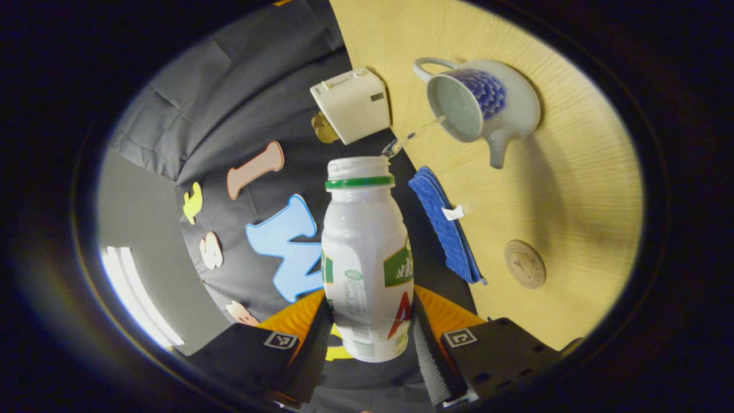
The spot at pixel x=277, y=276 lies at roughly 60 cm from the camera.
The spot at pixel x=339, y=182 lies at roughly 9 cm from the camera.
Of the two, the spot at pixel x=223, y=210 and the spot at pixel x=471, y=176, the farther is the spot at pixel x=223, y=210.
As for the spot at pixel x=309, y=226 and the spot at pixel x=516, y=247, the farther away is the spot at pixel x=309, y=226.
The camera sees the spot at pixel x=501, y=152 at a depth of 11 cm.
